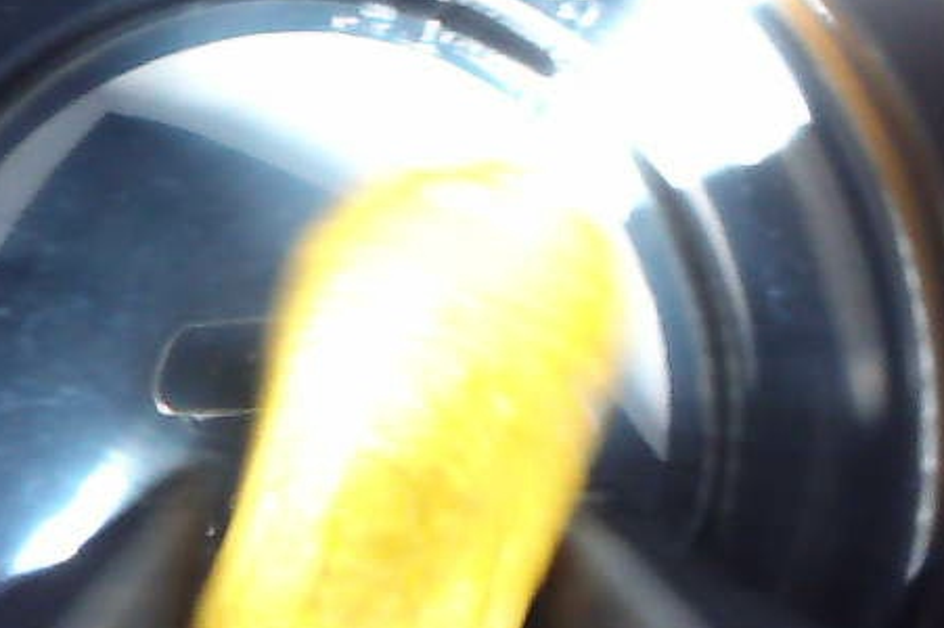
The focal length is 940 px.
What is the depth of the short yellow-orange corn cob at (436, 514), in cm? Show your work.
True span ≈ 3.6 cm
Endpoints: (246, 460), (556, 549)
Span in the image = √((556 − 246)² + (549 − 460)²) = 323 px
Depth = focal length × true span ÷ span in the image = 940 × 3.6 ÷ 323 = 10.5 cm
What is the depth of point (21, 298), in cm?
15.0
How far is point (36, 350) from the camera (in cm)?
15.1
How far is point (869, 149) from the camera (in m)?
0.133
